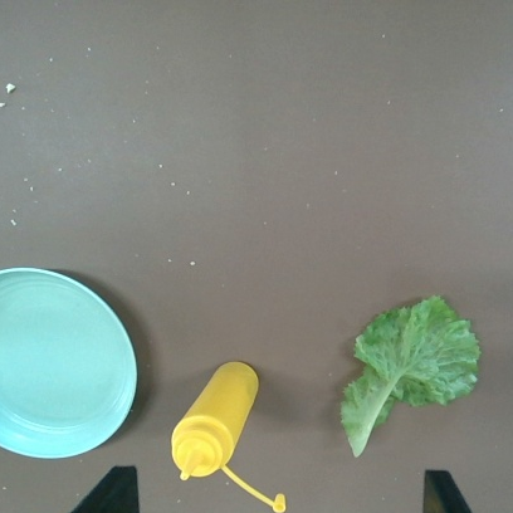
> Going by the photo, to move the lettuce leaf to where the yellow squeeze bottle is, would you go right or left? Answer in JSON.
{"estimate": "left"}
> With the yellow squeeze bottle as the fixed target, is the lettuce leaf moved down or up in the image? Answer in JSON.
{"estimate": "down"}
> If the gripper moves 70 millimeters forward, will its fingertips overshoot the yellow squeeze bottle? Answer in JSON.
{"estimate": false}
